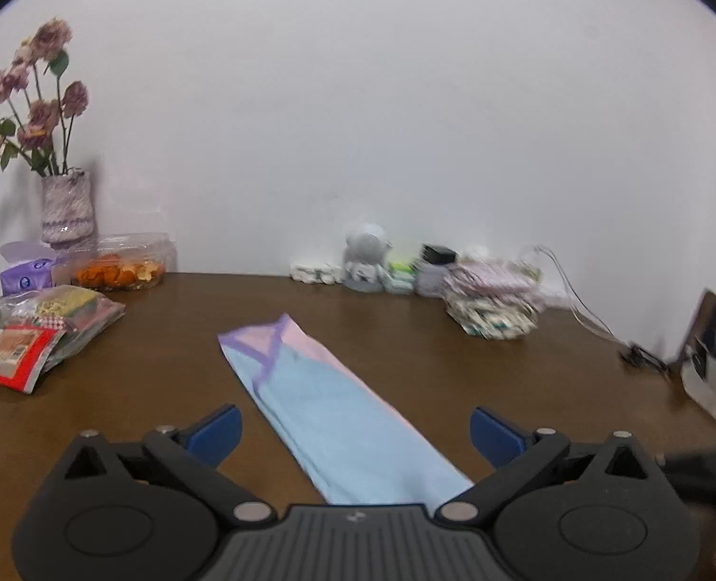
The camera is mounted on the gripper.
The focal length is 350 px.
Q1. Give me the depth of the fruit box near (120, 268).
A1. 58.4 cm

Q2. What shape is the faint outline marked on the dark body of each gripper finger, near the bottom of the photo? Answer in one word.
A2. Oval

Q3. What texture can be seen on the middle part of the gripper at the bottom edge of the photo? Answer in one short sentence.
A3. It has a row of raised ridges.

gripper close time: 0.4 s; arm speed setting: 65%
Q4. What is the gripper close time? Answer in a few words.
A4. 0.4 s

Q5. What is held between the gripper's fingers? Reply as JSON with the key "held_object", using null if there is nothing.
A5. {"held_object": null}

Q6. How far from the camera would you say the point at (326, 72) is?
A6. 62.9 cm

